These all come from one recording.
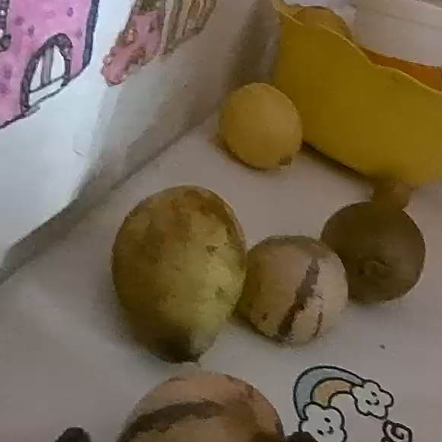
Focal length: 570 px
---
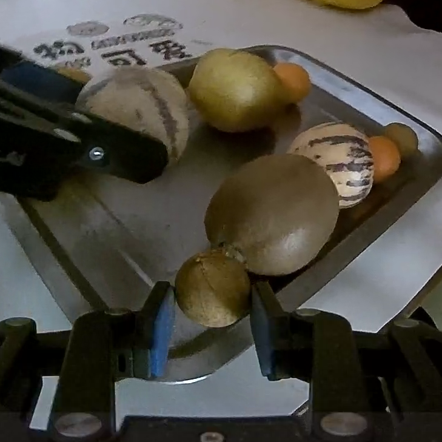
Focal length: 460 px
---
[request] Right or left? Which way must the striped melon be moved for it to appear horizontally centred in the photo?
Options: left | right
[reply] right
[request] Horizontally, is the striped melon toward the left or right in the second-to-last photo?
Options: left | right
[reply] right
